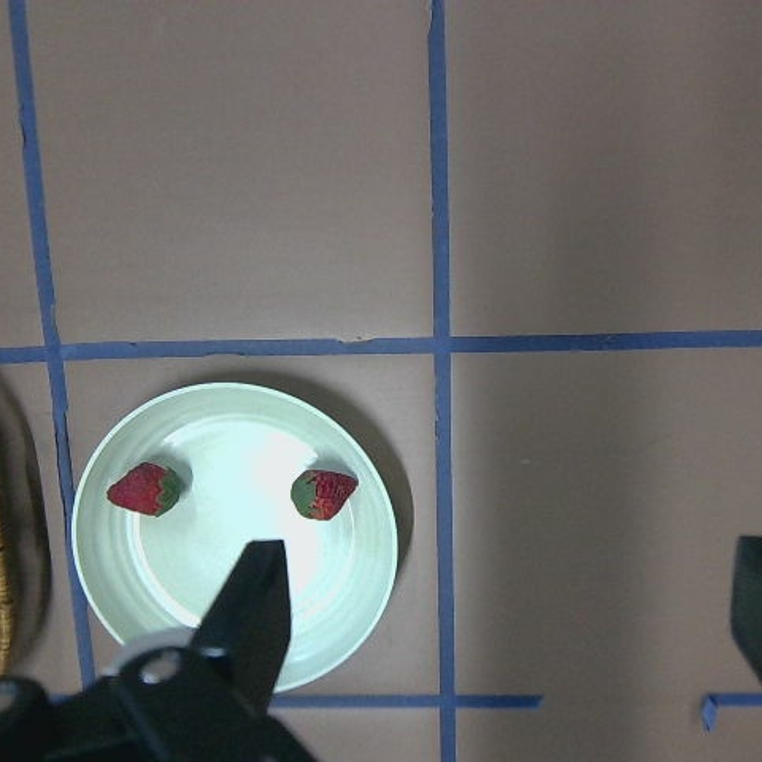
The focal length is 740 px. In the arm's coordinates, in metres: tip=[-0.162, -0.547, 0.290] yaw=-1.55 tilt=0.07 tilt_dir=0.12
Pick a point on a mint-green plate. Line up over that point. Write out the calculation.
Mint-green plate: at (240, 440)
Spot straight below the gripper: (489, 378)
Error right in the picture ≈ -0.153 m
Error up in the picture ≈ -0.036 m
Picture right, in the arm's axes = (cos(yaw), sin(yaw)) = (cos(-1.55), sin(-1.55)) = (0.021, -1.000)
Picture up, in the arm's axes = (-sin(yaw), cos(yaw)) = (1.000, 0.021)
Move = error right · picture right + error up · picture up = -0.153 · (0.021, -1.000) + (-0.036) · (1.000, 0.021) = (-0.039, 0.152) m
New position = tip + move = (-0.162, -0.547) + (-0.039, 0.152) = (-0.201, -0.395) m
Distance to move = √((-0.039)² + 0.152²) = 0.157 m
Lined up before the move (within 0.02 m)? 0.157 ≥ 0.02, so no
